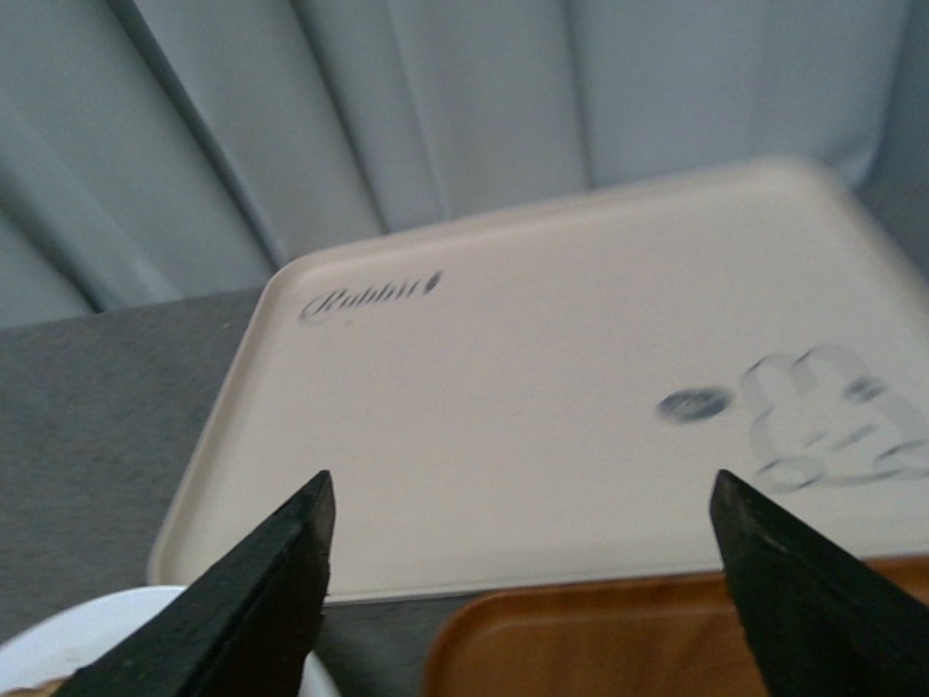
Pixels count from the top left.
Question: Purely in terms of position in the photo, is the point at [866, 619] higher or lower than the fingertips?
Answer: lower

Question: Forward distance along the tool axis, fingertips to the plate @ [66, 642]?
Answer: 7.4 centimetres

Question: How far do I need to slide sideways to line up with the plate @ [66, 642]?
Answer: 17.9 centimetres to the left

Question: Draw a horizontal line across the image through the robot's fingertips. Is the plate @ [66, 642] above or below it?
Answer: below

